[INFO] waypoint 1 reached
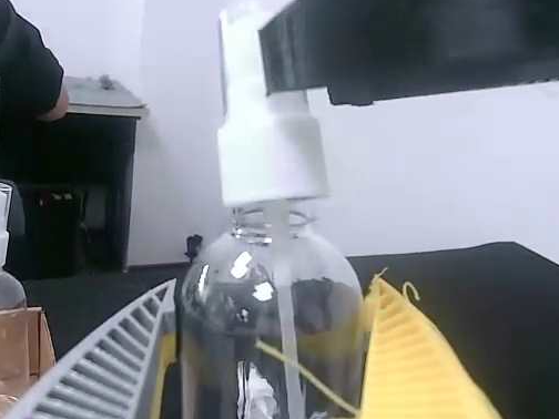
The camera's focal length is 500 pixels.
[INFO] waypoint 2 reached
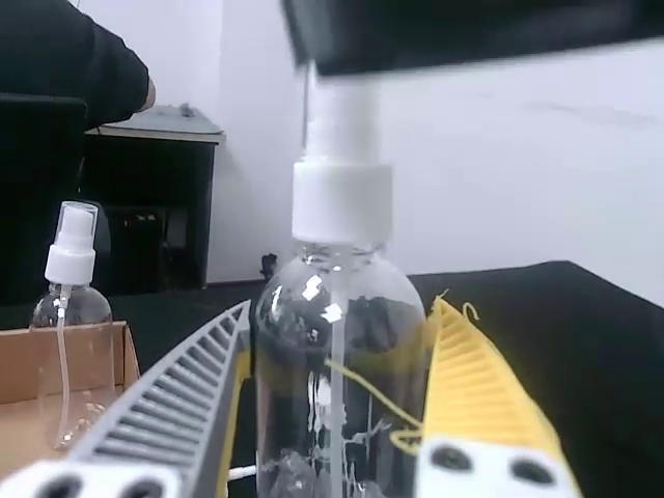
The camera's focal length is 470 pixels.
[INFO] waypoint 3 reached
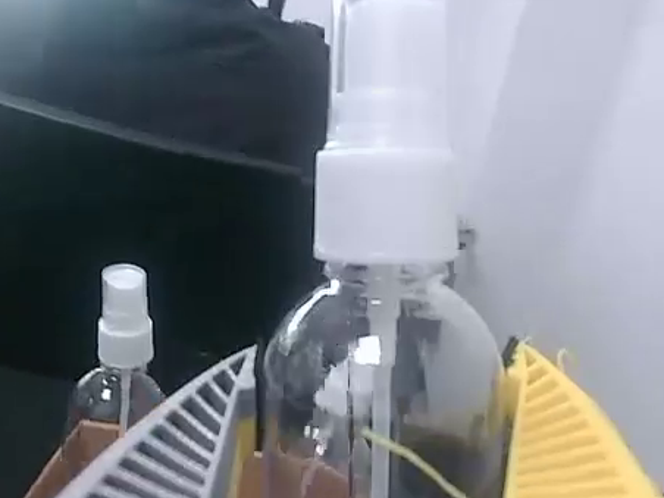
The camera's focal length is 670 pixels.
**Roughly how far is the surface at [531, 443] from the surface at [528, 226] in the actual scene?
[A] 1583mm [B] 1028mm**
[A]

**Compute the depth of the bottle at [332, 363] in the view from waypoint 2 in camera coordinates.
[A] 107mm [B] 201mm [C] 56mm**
[A]

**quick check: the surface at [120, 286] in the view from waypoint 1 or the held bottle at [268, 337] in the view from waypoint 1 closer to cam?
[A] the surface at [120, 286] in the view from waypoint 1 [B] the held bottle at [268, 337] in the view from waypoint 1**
[B]

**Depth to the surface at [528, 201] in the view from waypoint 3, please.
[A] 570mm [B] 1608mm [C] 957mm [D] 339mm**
[B]

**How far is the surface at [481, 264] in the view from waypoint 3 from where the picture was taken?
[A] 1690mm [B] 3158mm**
[A]

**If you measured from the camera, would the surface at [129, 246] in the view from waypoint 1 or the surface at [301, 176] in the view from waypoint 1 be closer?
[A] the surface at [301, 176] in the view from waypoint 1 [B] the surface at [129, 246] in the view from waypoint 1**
[A]

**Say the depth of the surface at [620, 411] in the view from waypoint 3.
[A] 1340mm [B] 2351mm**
[A]

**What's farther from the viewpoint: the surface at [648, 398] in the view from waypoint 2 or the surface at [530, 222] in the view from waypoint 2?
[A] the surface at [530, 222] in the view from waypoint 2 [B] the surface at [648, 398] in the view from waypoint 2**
[A]

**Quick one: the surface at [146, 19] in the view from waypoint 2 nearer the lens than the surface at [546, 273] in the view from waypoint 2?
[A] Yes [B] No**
[B]

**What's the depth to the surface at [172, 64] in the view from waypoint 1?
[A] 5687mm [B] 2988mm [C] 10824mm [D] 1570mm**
[D]

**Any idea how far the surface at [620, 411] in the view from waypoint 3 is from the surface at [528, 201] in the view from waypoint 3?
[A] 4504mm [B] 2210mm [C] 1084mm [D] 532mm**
[D]

